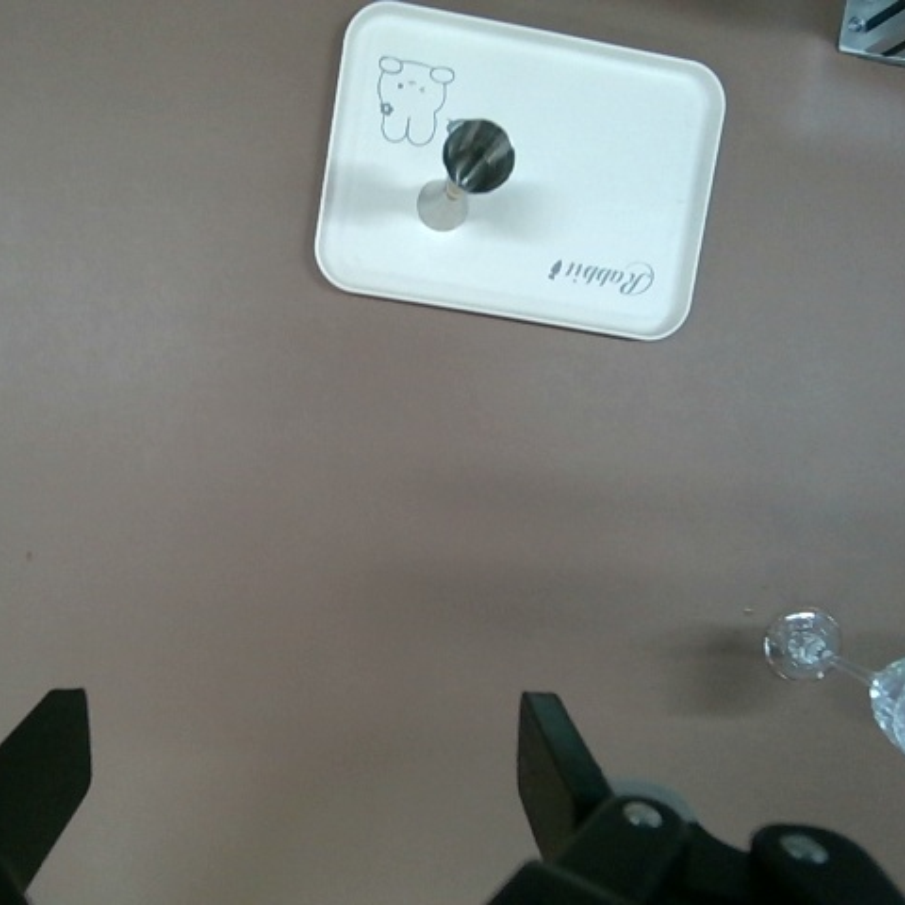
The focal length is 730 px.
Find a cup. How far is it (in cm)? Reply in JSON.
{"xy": [466, 166], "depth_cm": 46.3}
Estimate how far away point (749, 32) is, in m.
0.58
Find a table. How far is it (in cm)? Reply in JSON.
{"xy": [302, 766], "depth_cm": 61.2}
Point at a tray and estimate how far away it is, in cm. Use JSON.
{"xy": [587, 210], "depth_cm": 58.5}
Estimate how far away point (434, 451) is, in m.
0.60
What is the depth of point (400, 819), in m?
0.62
